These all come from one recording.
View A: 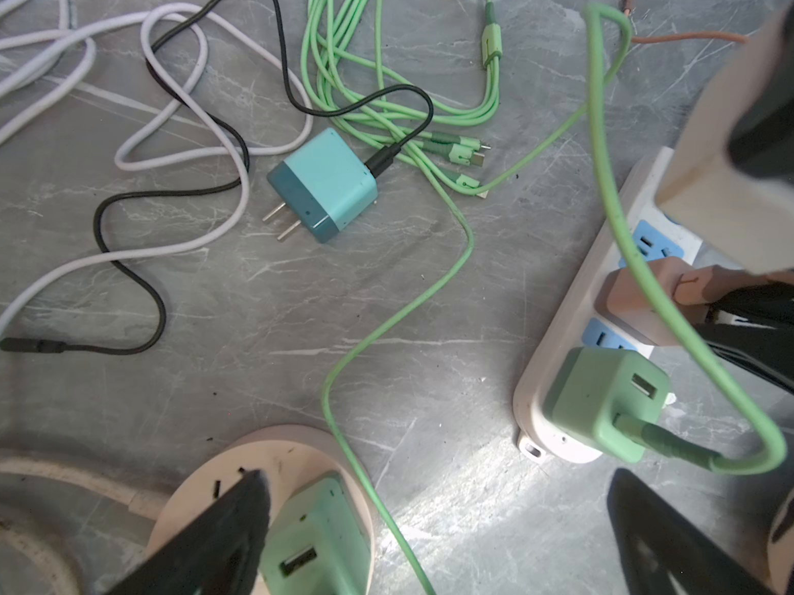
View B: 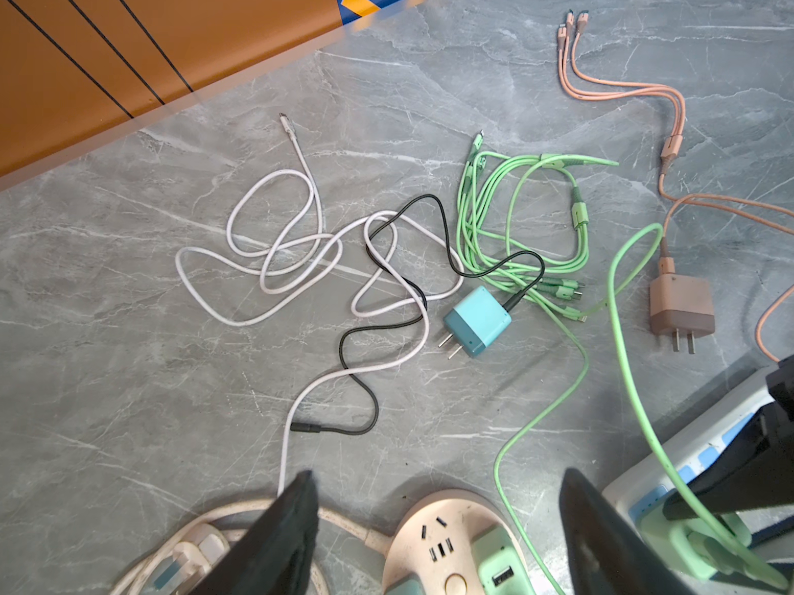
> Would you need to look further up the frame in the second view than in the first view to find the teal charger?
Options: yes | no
no
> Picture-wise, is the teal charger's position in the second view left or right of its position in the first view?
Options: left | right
right
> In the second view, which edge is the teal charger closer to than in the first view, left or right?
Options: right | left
right
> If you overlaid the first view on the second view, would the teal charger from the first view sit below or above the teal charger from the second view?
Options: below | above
above
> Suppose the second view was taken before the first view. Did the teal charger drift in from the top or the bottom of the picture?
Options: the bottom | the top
the bottom
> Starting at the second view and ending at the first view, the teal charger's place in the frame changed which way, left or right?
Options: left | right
left
